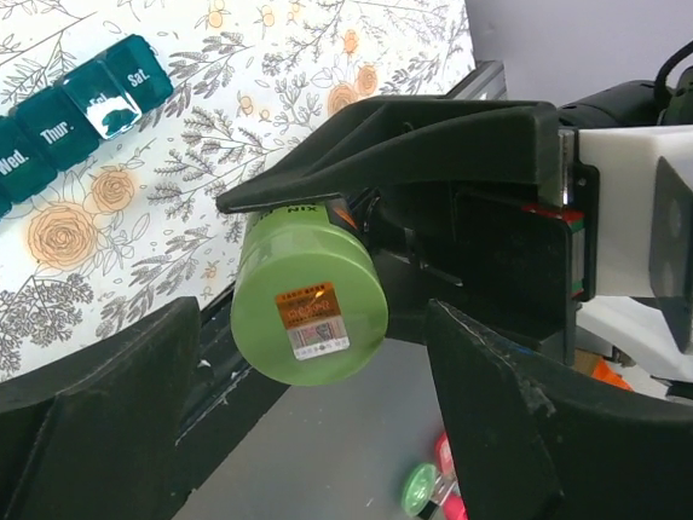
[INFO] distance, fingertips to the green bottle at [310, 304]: 0.4 cm.
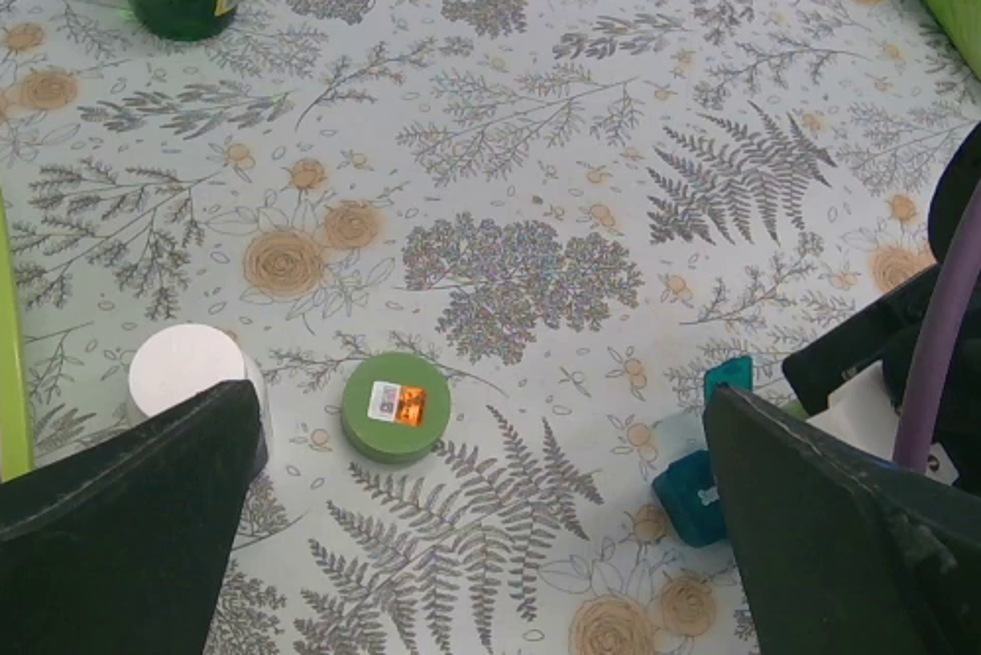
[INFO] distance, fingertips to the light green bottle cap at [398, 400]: 20.5 cm.
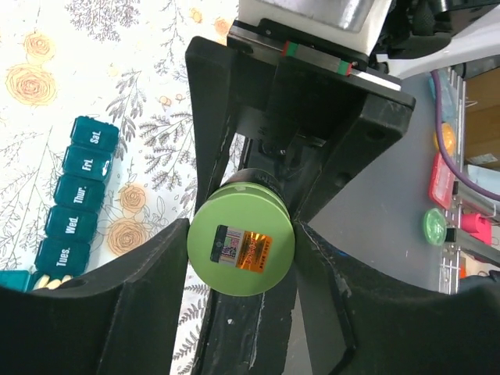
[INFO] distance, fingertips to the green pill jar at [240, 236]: 1.2 cm.
